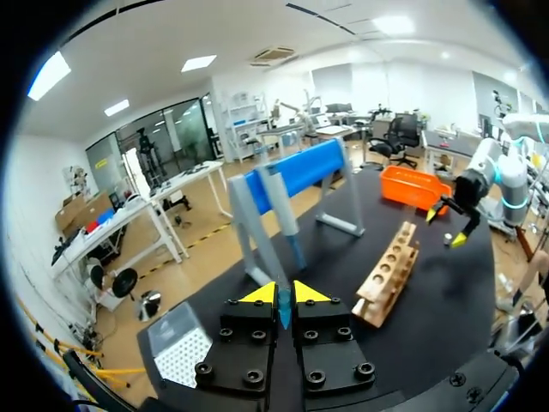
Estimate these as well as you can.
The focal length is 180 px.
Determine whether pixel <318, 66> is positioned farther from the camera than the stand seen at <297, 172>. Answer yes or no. yes
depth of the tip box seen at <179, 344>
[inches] 9.1 in
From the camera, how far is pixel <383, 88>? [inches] 143.2 in
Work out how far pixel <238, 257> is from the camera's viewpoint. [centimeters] 162.6 cm
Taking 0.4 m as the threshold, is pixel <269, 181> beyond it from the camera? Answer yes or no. no
